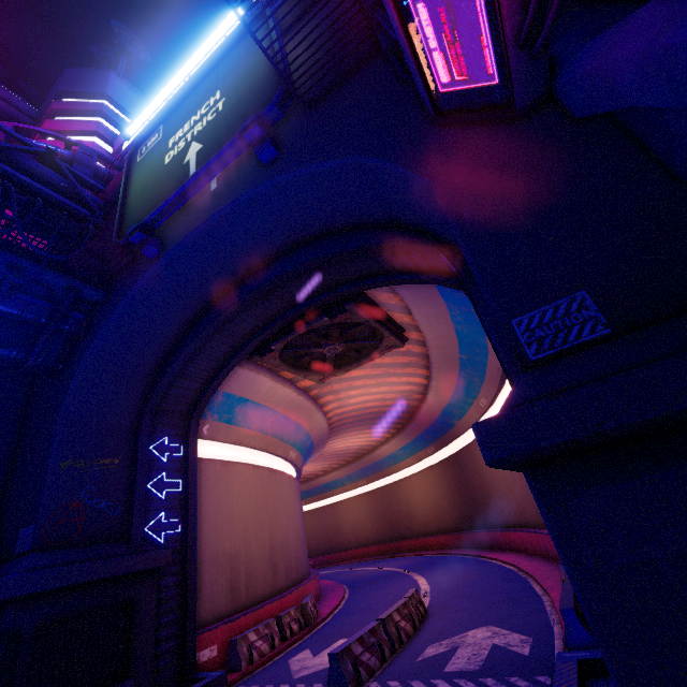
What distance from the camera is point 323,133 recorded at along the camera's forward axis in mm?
8328

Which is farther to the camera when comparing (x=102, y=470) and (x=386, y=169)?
(x=102, y=470)

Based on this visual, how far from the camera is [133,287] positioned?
11398 millimetres

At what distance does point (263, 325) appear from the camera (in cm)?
1438

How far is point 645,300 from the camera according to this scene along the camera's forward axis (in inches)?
153

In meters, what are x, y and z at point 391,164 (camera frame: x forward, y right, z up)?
(6.79, 0.94, 3.53)

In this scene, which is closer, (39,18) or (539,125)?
(539,125)

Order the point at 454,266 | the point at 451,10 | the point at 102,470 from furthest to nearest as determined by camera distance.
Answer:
the point at 102,470
the point at 454,266
the point at 451,10

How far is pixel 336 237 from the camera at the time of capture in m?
10.7

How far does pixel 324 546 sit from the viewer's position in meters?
50.4

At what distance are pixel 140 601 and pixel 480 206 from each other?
14.3m

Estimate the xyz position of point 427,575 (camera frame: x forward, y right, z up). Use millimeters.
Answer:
(22078, 5416, -14937)

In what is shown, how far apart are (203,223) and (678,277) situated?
1056 cm

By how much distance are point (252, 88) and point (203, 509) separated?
15754 mm

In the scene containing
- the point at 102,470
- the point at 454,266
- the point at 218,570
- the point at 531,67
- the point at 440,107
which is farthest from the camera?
the point at 218,570

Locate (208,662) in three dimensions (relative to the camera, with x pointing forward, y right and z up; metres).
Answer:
(12.08, -4.74, -11.23)

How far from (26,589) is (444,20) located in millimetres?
14668

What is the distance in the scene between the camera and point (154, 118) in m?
18.4

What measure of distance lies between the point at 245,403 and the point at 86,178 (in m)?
12.2

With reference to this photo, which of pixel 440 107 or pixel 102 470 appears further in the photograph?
pixel 102 470

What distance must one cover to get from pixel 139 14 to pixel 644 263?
66.9m

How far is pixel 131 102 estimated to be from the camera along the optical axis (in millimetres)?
29047

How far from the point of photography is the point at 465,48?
16.3ft
